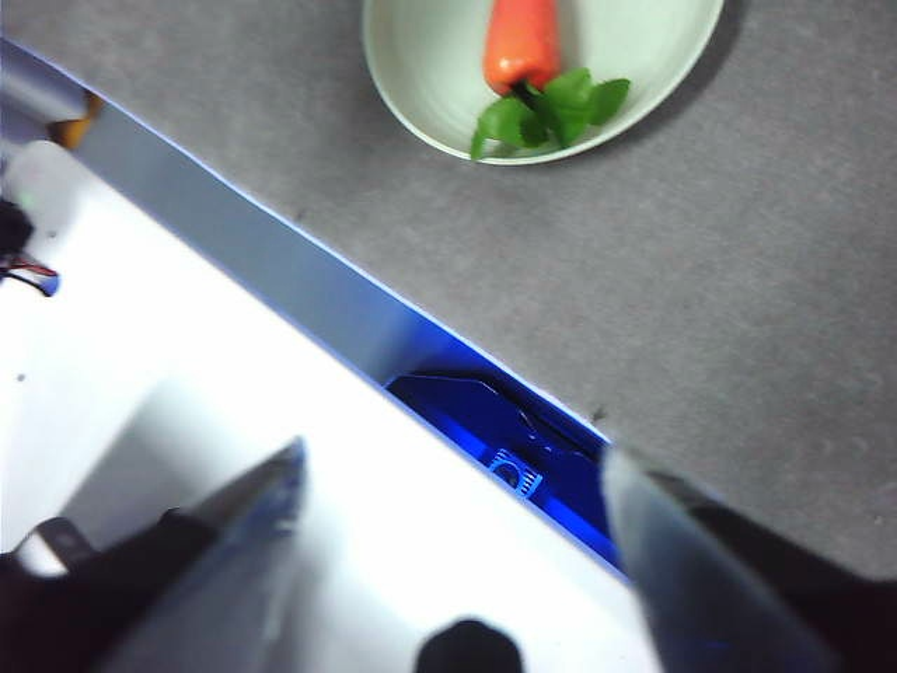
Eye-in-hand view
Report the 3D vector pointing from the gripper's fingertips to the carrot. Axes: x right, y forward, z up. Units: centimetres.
(3.3, 19.7, 17.1)
